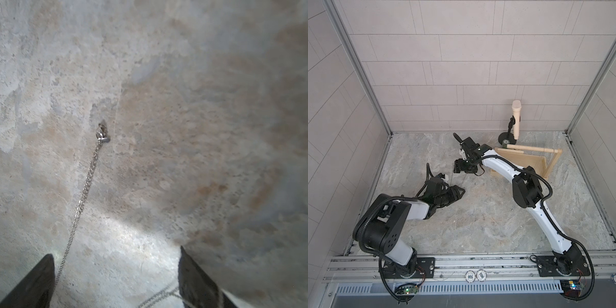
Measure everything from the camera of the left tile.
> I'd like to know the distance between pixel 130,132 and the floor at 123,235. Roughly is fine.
Measured in 3D, the distance from pixel 130,132 to the floor at 123,235 is 62 mm.
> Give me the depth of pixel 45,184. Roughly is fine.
The camera depth at pixel 45,184 is 122 mm.
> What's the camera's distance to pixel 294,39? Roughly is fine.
The camera's distance to pixel 294,39 comes out to 82 mm.
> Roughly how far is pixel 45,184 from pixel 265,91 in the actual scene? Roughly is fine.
The vector from pixel 45,184 to pixel 265,91 has a length of 144 mm.
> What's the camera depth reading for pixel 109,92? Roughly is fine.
From the viewpoint of this photo, pixel 109,92 is 101 mm away.
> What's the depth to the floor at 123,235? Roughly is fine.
Judging by eye, the floor at 123,235 is 109 mm from the camera.
